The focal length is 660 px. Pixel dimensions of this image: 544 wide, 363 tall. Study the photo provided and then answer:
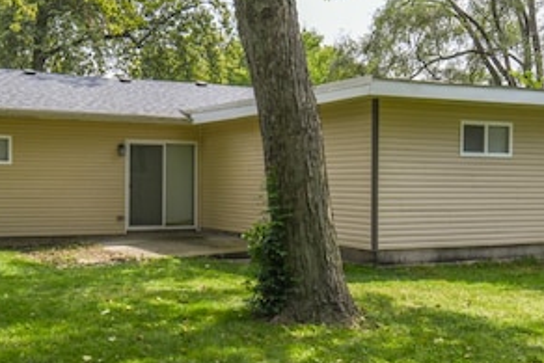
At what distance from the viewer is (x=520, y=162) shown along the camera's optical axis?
11.2m

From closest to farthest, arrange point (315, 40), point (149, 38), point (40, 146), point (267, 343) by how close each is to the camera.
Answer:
point (267, 343) → point (40, 146) → point (149, 38) → point (315, 40)

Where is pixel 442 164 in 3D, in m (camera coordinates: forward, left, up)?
(10.33, -2.44, 0.23)

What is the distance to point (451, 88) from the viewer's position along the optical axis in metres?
9.60

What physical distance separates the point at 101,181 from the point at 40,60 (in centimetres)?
1123

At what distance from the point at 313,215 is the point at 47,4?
1843 centimetres

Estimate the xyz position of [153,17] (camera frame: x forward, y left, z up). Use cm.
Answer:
(2045, 370, 509)

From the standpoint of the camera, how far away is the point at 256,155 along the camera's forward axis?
11961mm

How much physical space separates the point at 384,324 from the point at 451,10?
747 inches

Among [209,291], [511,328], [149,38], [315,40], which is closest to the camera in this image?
[511,328]

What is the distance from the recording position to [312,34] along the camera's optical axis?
37.6 metres

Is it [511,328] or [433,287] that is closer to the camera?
[511,328]

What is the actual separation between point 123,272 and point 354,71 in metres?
16.5

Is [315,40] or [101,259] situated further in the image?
[315,40]

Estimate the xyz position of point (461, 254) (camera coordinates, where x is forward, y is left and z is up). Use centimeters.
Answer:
(1063, -279, -111)

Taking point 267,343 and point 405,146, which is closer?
point 267,343

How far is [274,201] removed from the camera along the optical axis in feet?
19.1

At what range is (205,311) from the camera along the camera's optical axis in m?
6.06

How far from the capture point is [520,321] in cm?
634

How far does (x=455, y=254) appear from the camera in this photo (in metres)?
10.6

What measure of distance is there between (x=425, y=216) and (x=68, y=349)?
6693 millimetres

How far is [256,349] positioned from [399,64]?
64.6 ft

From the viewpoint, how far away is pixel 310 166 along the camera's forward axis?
18.7 ft
